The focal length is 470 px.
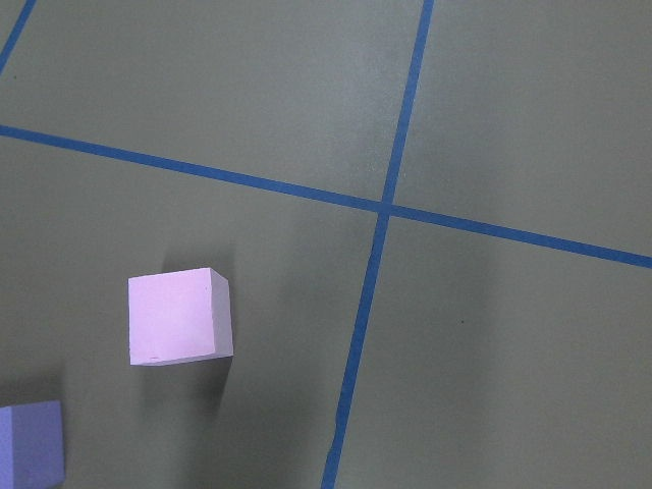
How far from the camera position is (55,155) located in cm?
43.5

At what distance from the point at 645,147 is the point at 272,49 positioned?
1.181 ft

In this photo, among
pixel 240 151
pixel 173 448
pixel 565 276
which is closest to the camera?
pixel 173 448

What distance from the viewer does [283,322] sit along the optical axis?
39.1 centimetres

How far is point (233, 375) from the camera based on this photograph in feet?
1.250

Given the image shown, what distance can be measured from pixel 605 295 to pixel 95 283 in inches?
17.00

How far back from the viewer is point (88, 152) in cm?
43.5

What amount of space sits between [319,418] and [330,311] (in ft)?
0.278

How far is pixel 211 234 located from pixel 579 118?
35.3 centimetres

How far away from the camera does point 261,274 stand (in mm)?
402

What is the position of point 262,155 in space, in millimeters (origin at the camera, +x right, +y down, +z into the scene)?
(-59, -80, 431)

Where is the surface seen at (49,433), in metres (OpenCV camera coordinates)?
(-0.211, 0.145, 0.356)

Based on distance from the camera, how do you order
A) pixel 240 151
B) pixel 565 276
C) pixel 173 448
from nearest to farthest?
pixel 173 448, pixel 565 276, pixel 240 151

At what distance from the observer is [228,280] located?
402 mm

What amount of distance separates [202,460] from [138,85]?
0.344 m

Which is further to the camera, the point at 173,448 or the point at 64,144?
the point at 64,144

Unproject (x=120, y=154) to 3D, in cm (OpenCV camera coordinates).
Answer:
(-19.0, -8.2, 43.4)

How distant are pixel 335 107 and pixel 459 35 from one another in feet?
0.478

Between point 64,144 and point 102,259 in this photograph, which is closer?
point 102,259

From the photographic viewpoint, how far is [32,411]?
0.344m

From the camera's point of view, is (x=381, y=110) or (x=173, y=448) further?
(x=381, y=110)

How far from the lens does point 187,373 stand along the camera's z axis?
1.253 feet

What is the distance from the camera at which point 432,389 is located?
1.233 ft
